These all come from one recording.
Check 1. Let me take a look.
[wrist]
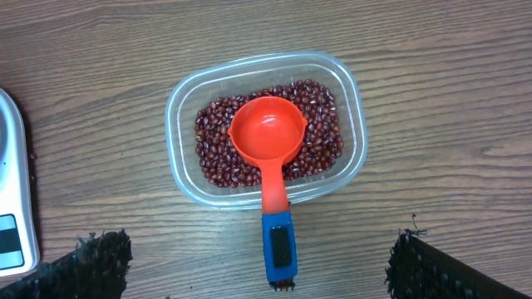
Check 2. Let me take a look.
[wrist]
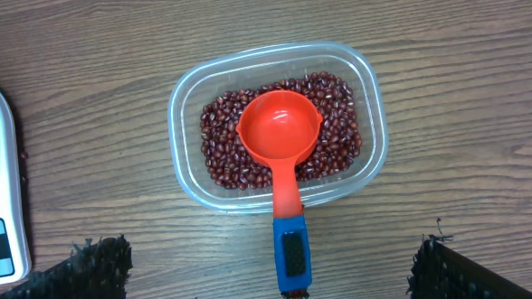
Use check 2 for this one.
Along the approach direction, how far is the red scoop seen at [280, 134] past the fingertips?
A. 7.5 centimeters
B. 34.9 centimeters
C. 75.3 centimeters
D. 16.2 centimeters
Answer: D. 16.2 centimeters
